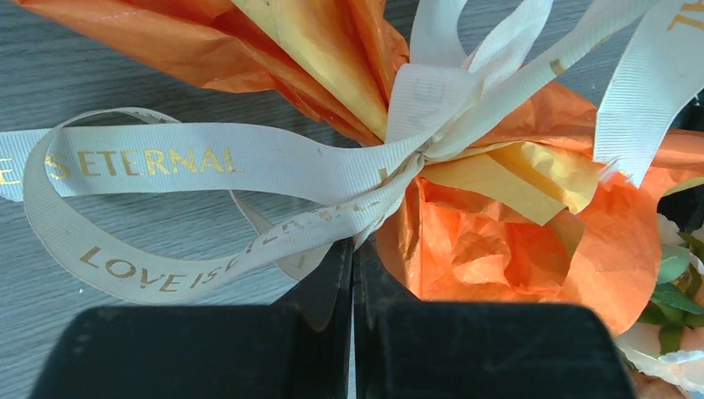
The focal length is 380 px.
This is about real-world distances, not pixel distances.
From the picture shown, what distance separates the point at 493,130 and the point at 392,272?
0.221 ft

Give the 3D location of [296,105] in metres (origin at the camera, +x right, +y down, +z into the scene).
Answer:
(-0.022, -0.036, 0.147)

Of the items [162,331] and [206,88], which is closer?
[162,331]

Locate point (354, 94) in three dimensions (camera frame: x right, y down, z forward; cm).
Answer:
(0.1, -3.4, 12.1)

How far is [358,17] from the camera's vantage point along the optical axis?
0.123 meters

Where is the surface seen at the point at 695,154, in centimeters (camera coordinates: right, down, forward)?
(17.6, -2.3, 18.7)

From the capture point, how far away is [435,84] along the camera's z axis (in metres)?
0.111

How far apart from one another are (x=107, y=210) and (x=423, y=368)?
0.523 ft

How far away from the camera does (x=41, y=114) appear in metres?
0.132

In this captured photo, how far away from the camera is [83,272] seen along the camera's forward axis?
13.4cm

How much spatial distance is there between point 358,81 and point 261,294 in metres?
0.122

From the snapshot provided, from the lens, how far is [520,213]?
131 millimetres

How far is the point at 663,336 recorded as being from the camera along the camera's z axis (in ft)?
0.680

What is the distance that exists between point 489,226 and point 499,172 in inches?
1.99

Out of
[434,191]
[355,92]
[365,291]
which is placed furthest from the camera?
[434,191]

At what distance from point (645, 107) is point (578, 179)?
34 mm

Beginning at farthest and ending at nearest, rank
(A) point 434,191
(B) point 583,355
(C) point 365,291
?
(A) point 434,191
(C) point 365,291
(B) point 583,355

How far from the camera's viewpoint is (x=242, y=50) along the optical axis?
12.2 cm

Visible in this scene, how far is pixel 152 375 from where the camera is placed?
0.099 feet

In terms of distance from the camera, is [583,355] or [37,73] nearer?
[583,355]

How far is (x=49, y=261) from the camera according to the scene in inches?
5.85

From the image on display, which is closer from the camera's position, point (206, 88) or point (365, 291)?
point (365, 291)

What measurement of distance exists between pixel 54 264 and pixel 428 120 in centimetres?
15.4
